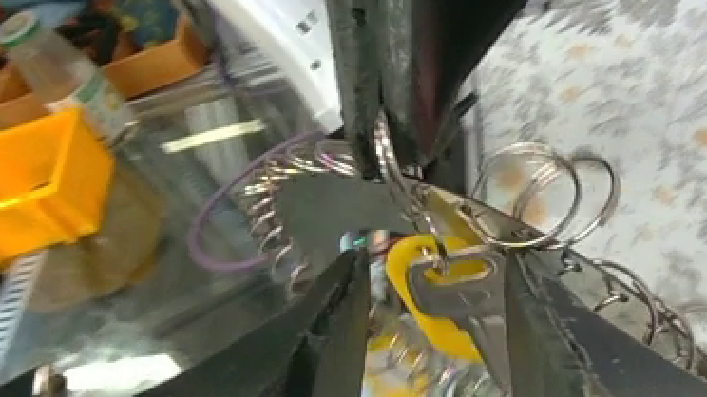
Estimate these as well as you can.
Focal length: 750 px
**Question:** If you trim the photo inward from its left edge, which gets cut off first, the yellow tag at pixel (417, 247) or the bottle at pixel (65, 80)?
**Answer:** the bottle

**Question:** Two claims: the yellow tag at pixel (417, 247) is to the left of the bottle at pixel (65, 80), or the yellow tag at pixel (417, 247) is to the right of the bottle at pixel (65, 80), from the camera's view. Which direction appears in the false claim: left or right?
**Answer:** left

